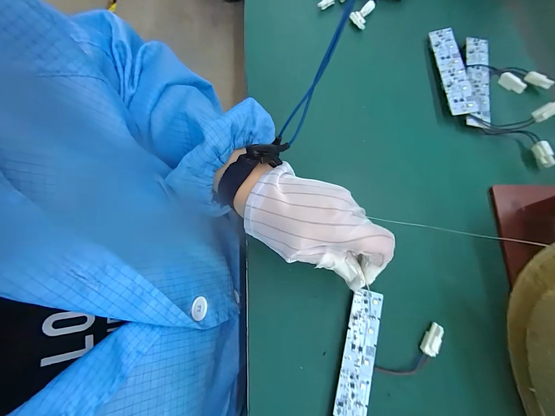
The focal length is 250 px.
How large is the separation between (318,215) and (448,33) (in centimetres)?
31.5

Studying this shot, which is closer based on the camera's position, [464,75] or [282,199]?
[282,199]

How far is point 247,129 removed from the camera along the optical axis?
217mm

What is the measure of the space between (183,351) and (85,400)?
0.07 metres

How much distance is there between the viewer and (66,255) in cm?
13.8

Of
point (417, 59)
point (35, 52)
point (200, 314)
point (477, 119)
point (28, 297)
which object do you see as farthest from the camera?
point (417, 59)

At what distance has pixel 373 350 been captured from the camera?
209mm

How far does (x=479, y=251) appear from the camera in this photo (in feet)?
0.79

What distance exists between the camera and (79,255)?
0.468 ft

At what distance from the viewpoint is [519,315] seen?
19.7 cm

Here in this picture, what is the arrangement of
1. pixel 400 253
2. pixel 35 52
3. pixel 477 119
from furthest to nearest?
pixel 477 119 > pixel 400 253 > pixel 35 52

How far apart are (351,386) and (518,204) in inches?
9.29

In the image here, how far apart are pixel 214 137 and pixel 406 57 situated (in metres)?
0.29

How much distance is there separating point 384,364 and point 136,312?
0.653 ft

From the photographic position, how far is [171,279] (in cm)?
20.2

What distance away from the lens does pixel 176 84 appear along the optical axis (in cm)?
24.8

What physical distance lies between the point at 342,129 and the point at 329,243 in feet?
0.69

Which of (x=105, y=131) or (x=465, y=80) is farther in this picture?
(x=465, y=80)

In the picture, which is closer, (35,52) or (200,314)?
(35,52)

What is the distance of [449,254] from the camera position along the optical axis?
24.6 cm

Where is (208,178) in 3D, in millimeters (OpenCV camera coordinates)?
(-56, -24, 207)

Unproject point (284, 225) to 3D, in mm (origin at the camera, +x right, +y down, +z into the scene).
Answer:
(5, 13, 181)

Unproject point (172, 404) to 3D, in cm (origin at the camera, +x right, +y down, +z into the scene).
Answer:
(-7.5, 14.0, 18.2)
